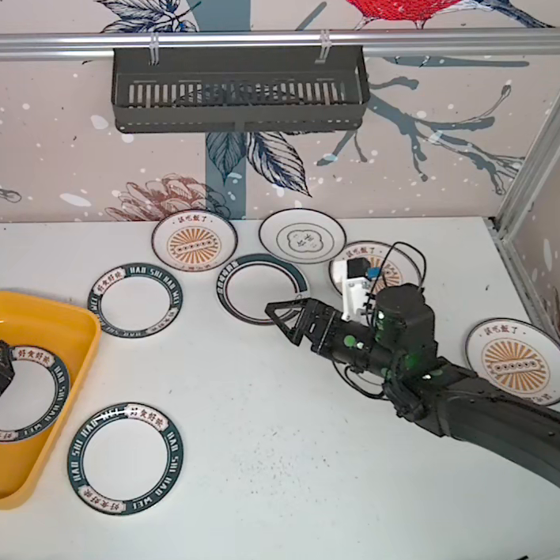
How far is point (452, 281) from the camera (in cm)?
112.6
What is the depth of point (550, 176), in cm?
113.1
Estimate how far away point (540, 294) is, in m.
1.150
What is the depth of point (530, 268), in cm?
119.2
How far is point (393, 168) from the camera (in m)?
1.165
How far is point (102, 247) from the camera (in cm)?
122.5
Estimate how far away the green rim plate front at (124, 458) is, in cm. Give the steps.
Physical size ≈ 18.0 cm
Endpoints: (124, 399), (124, 517)
Apparent size = 517 − 399 = 118 px
Focal length ≈ 580 px
Depth = focal length × physical size ÷ apparent size = 580 × 18.0 ÷ 118 = 88.5 cm
